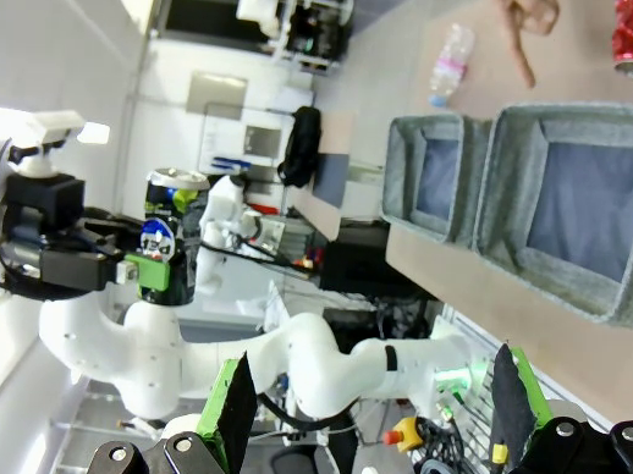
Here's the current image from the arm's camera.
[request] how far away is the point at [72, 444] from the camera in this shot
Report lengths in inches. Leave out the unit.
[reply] 117
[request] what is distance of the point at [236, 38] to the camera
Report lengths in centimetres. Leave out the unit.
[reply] 568
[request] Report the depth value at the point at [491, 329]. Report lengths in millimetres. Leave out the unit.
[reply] 665
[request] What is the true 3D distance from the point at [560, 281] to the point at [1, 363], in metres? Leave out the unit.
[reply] 2.93
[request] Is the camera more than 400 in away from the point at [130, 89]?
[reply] No
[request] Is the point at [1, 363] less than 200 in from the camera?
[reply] Yes
